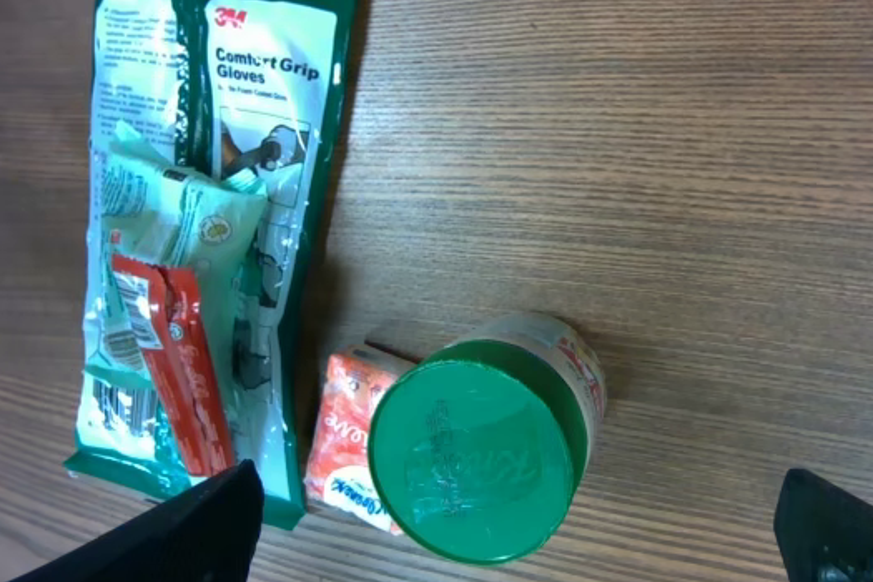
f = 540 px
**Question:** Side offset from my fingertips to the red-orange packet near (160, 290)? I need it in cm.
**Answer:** Left 13.5 cm.

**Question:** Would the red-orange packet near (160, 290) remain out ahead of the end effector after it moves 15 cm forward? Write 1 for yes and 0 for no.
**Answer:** 0

